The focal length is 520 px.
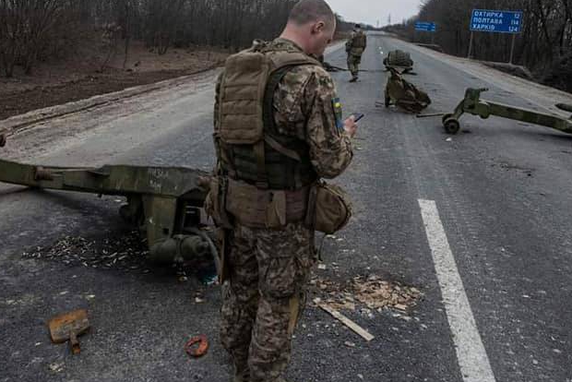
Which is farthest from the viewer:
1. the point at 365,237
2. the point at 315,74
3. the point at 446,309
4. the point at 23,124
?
the point at 23,124

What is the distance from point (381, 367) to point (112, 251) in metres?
2.20

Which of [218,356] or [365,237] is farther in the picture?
[365,237]

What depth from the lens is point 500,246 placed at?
438cm

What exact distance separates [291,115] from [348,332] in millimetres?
1491

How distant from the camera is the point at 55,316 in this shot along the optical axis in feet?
10.2

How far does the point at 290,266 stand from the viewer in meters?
2.36

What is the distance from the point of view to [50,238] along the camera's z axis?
4107 mm

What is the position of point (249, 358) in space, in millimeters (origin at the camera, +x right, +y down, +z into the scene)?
(-167, 766, 2433)

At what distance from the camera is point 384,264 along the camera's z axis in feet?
13.0

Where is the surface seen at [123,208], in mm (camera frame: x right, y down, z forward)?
(-1316, 141, 4197)

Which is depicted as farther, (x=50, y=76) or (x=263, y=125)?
(x=50, y=76)

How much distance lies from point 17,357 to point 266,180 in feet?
5.40

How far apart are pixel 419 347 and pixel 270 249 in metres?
1.19

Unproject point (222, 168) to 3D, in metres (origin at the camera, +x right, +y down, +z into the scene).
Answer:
(-0.31, -0.11, 2.52)

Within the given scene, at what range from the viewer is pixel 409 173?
21.3 feet

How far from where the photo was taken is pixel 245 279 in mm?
2504

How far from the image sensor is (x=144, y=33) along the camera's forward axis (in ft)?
98.8

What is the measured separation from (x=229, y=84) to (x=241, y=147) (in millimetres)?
286

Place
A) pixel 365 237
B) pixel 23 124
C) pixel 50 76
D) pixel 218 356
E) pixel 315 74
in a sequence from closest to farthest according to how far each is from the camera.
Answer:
1. pixel 315 74
2. pixel 218 356
3. pixel 365 237
4. pixel 23 124
5. pixel 50 76

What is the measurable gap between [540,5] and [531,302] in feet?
111

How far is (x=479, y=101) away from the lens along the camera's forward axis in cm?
877

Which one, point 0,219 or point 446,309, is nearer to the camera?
point 446,309
